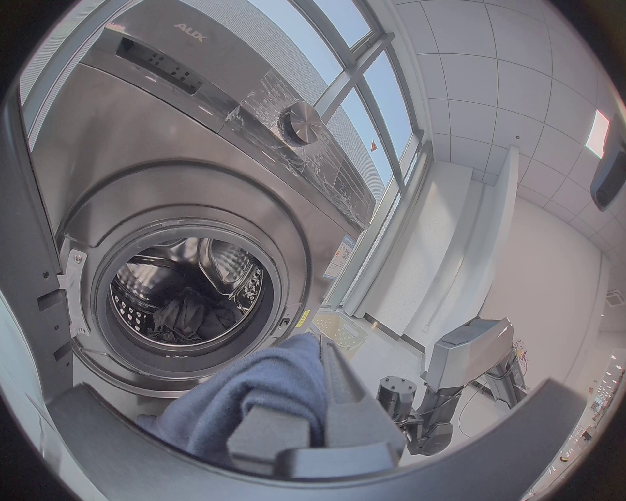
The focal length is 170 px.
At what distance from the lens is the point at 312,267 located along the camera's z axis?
0.35m

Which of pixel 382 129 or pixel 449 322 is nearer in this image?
pixel 382 129

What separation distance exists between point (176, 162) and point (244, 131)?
8.3 centimetres

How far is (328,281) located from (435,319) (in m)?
2.53

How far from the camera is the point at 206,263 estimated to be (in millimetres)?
474

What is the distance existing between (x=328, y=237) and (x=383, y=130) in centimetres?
177.8

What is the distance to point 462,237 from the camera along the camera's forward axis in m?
1.91

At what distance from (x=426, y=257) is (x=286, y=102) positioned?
2444 millimetres

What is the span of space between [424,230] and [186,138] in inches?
101.44

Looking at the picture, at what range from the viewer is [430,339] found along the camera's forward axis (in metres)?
1.97

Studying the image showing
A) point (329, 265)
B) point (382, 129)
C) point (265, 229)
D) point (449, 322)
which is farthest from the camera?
point (449, 322)

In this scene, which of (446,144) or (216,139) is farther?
(446,144)

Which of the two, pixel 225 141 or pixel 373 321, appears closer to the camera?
pixel 225 141

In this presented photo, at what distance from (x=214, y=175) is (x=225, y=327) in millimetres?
388

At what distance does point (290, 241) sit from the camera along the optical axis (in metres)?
0.29

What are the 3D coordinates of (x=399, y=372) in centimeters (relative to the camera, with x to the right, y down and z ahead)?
(78.3, 110.8, 121.8)

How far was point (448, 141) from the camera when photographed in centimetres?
164.4

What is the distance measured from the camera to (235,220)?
216 mm

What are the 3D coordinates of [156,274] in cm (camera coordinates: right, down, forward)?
(-44.9, 7.0, 38.0)

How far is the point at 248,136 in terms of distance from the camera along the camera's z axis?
6.65 inches

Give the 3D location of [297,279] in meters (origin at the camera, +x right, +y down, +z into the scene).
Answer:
(-0.031, 0.060, 0.345)

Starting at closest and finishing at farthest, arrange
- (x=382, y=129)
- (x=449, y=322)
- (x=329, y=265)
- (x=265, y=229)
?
(x=265, y=229) → (x=329, y=265) → (x=382, y=129) → (x=449, y=322)

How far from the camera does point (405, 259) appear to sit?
215.4 centimetres
